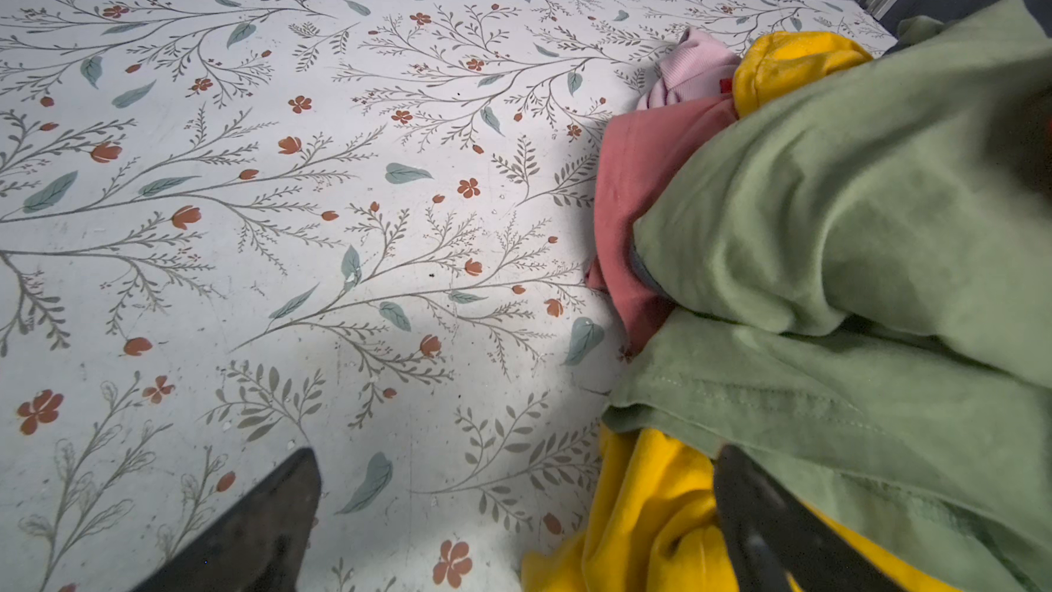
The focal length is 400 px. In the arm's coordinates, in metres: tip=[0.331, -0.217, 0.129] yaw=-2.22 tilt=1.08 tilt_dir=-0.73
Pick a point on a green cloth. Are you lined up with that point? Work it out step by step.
Green cloth: at (863, 239)
Going straight down, the gripper lands at: (475, 506)
Gap right in the image ≈ 0.127 m
Gap up in the image ≈ 0.070 m
Image right, in the arm's axes = (cos(yaw), sin(yaw)) = (cos(-2.22), sin(-2.22)) = (-0.605, -0.797)
Image up, in the arm's axes = (-sin(yaw), cos(yaw)) = (0.797, -0.605)
Move = gap right * image right + gap up * image up = 0.127 * (-0.605, -0.797) + 0.070 * (0.797, -0.605) = (-0.021, -0.144) m
Target = tip + move = (0.331, -0.217) + (-0.021, -0.144) = (0.310, -0.361) m
Length of the move = sqrt((-0.021)^2 + (-0.144)^2) = 0.146 m
Lined up (within 0.02 m)? 0.146 >= 0.02, so no
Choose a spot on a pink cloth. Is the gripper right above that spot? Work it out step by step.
Pink cloth: at (650, 143)
Going straight down, the gripper lands at: (475, 506)
Gap right in the image ≈ 0.098 m
Gap up in the image ≈ 0.181 m
Image right, in the arm's axes = (cos(yaw), sin(yaw)) = (cos(-2.22), sin(-2.22)) = (-0.605, -0.797)
Image up, in the arm's axes = (-sin(yaw), cos(yaw)) = (0.797, -0.605)
Move = gap right * image right + gap up * image up = 0.098 * (-0.605, -0.797) + 0.181 * (0.797, -0.605) = (0.085, -0.188) m
Target = tip + move = (0.331, -0.217) + (0.085, -0.188) = (0.416, -0.405) m
Length of the move = sqrt(0.085^2 + (-0.188)^2) = 0.206 m
Lined up (within 0.02 m)? 0.206 >= 0.02, so no
